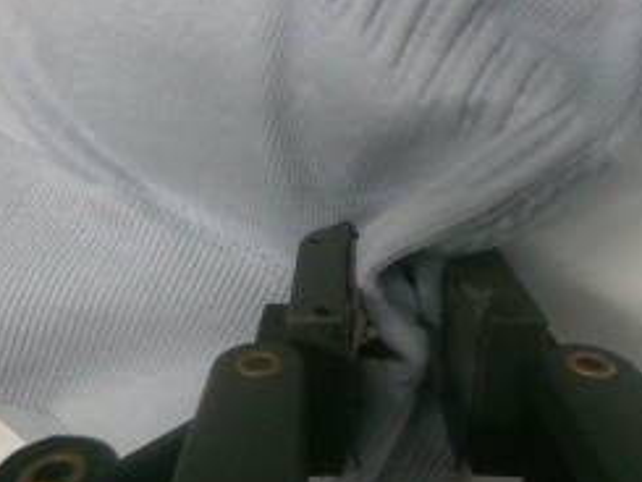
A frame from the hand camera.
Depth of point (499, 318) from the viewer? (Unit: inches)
2.9in
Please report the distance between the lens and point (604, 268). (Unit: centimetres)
12.5cm
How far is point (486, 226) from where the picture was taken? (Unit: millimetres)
91mm
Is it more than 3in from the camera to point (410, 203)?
yes
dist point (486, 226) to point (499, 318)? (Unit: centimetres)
2.1cm
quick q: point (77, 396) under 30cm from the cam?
yes
